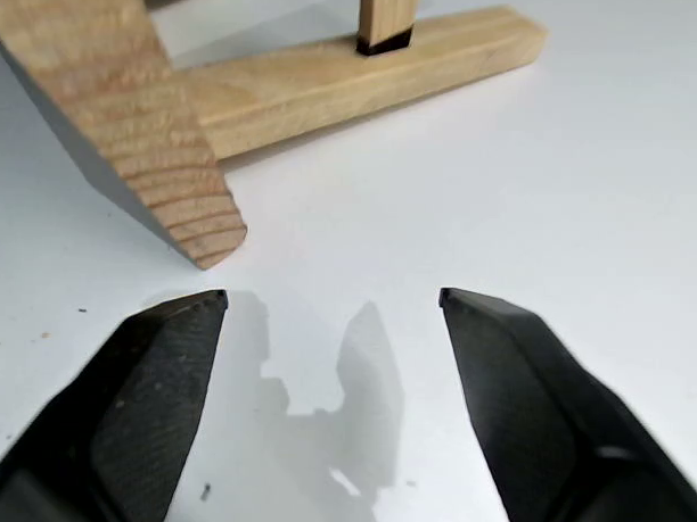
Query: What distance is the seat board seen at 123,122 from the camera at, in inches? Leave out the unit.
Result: 3.6
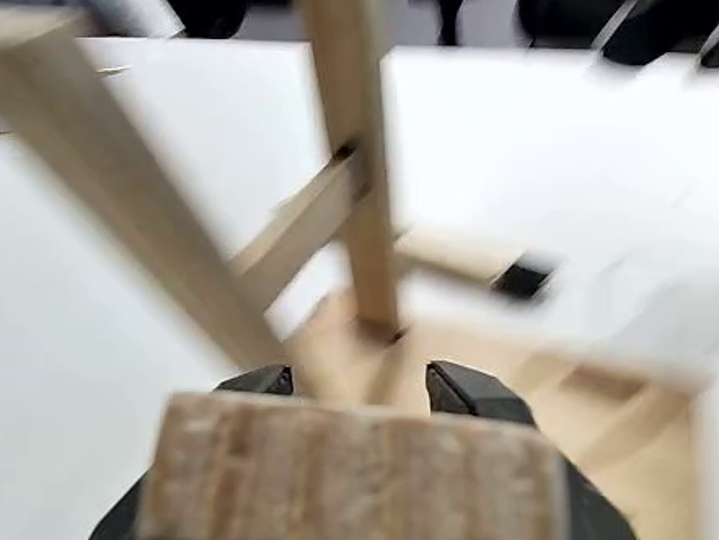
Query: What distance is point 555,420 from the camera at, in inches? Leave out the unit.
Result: 10.3
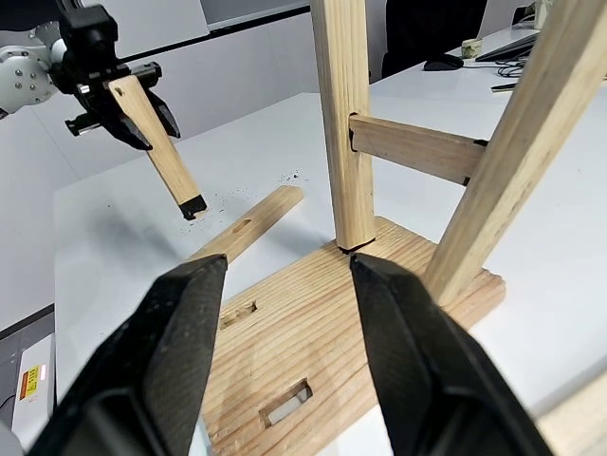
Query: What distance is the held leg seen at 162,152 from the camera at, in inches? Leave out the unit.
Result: 10.2
